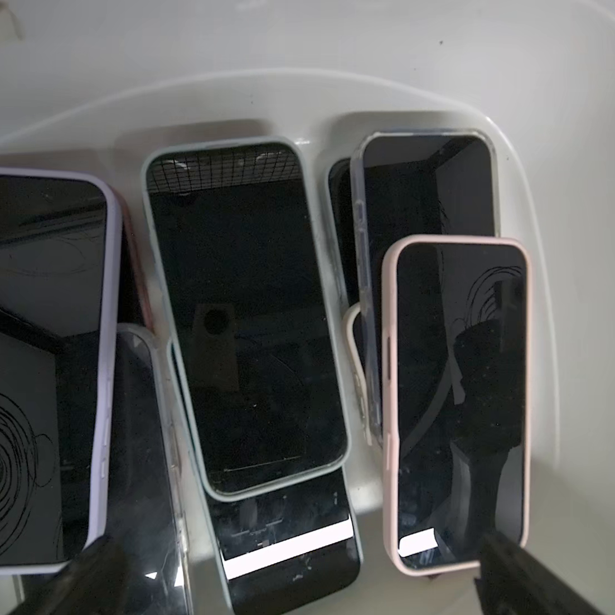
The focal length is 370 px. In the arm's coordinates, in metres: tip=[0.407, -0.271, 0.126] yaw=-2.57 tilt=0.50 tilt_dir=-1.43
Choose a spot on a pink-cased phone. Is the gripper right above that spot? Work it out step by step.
Pink-cased phone: pixel (390, 308)
Where the gripper would land: (261, 451)
Gap right in the picture ≈ 0.058 m
Gap up in the picture ≈ 0.061 m
Picture right, in the arm's axes = (cos(yaw), sin(yaw)) = (cos(-2.57), sin(-2.57)) = (-0.841, -0.541)
Picture up, in the arm's axes = (-sin(yaw), cos(yaw)) = (0.541, -0.841)
Move = gap right · picture right + gap up · picture up = 0.058 · (-0.841, -0.541) + 0.061 · (0.541, -0.841) = (-0.016, -0.083) m
New position = tip + move = (0.407, -0.271) + (-0.016, -0.083) = (0.391, -0.354) m
Distance to move = √((-0.016)² + (-0.083)²) = 0.085 m
Lined up (within 0.02 m)? 0.085 ≥ 0.02, so no
